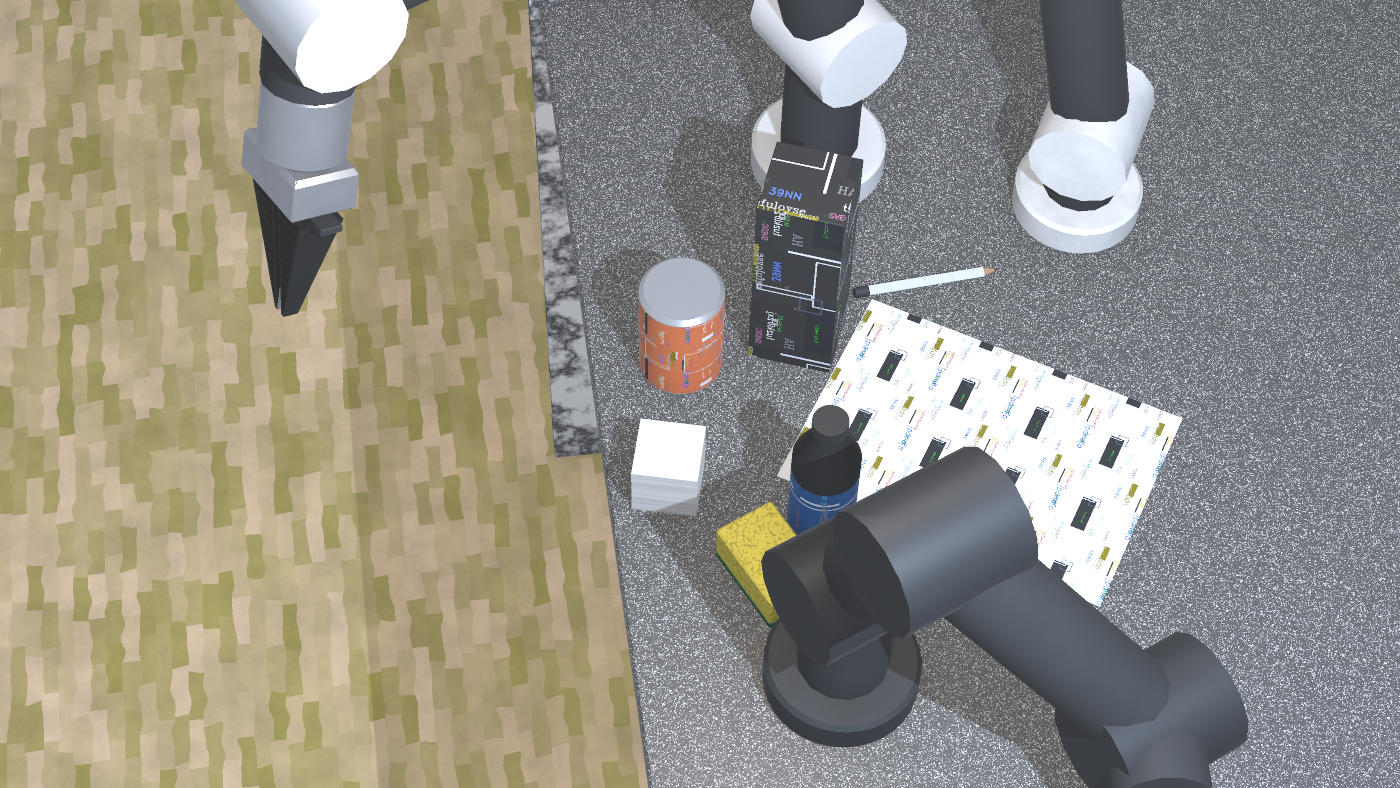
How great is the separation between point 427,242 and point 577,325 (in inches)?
19.01

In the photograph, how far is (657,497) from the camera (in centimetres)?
216.9

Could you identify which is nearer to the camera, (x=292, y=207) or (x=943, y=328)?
(x=292, y=207)

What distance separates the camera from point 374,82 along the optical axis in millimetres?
3538

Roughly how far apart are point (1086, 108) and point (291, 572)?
1295mm

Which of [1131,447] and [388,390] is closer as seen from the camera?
[1131,447]

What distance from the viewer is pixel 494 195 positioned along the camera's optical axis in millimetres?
3431

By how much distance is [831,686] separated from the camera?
6.682 ft

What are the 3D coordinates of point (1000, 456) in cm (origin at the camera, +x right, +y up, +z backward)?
(26.1, -5.4, -222.6)

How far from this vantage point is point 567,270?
2.881 m

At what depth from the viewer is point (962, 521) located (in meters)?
1.738

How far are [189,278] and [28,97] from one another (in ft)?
1.305

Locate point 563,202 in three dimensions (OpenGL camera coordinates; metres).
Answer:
(-0.148, 0.208, -2.778)

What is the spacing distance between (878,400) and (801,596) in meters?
0.373

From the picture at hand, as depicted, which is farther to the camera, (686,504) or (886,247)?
(886,247)

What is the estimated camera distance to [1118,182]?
2.260 meters

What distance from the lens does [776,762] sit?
205.9 centimetres
